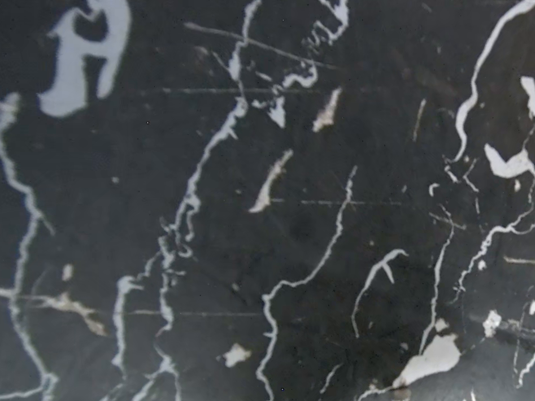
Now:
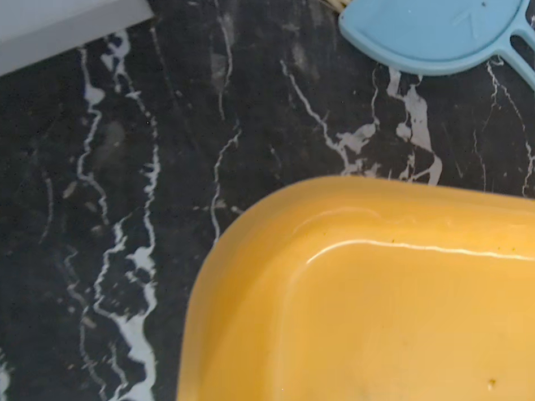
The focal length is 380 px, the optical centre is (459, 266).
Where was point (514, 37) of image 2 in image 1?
out of view
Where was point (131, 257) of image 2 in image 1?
out of view
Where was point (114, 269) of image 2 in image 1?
out of view
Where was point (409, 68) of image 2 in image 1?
out of view
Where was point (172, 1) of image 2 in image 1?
out of view
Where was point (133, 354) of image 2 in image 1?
out of view
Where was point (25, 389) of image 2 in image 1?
out of view
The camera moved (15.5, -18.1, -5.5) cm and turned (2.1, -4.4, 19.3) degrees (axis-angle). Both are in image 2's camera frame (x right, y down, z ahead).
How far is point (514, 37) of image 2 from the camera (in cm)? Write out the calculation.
Same point in image 1: out of view, so can't triangulate
Depth by eye ≈ 20.2 cm
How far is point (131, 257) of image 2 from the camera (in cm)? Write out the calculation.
Same point in image 1: out of view, so can't triangulate
Depth by eye ≈ 16.8 cm
